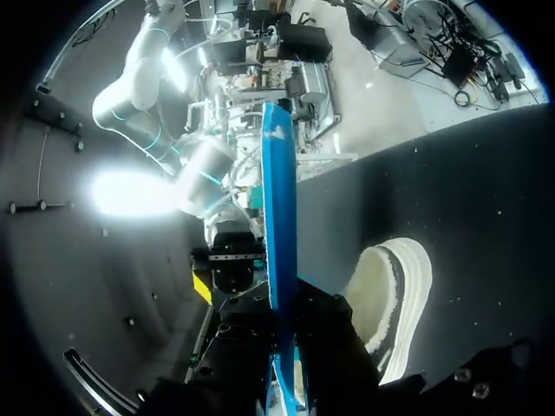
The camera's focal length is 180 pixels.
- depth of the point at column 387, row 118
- 915 mm
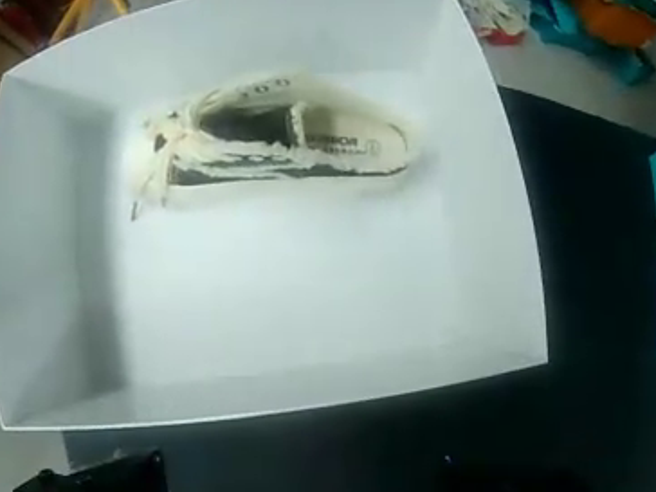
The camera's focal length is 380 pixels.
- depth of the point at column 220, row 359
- 322 mm
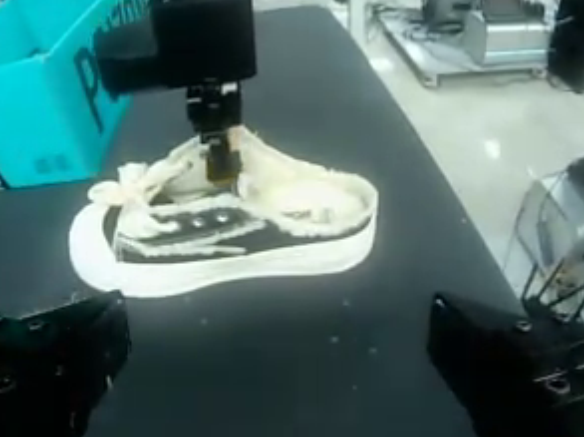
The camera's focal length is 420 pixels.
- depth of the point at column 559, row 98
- 1779 mm
